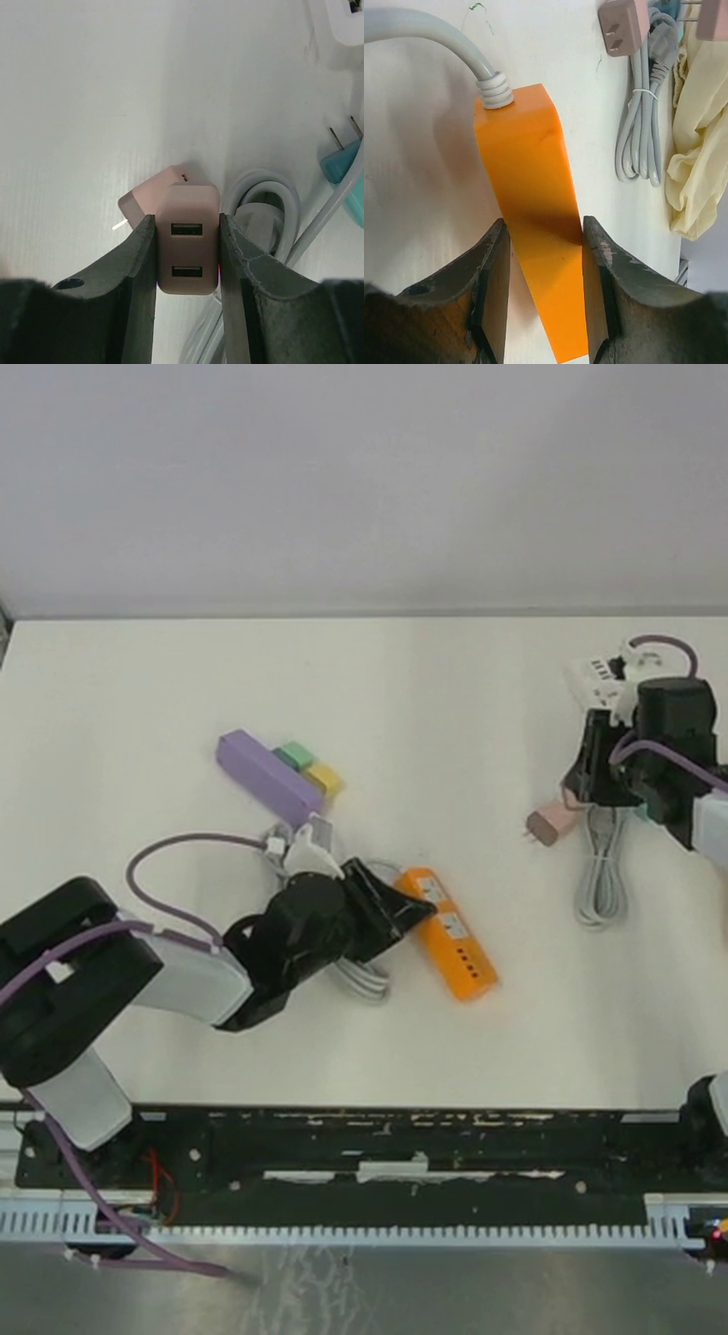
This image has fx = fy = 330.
What depth does the camera see point x=15, y=199 at? Tell me briefly.
=> That's 26.1 centimeters.
What depth does the camera see point x=93, y=101 at? Tell me briefly.
=> That's 23.9 centimeters.
What depth does the camera see point x=227, y=16 at? Tell me briefly.
=> That's 21.2 centimeters.
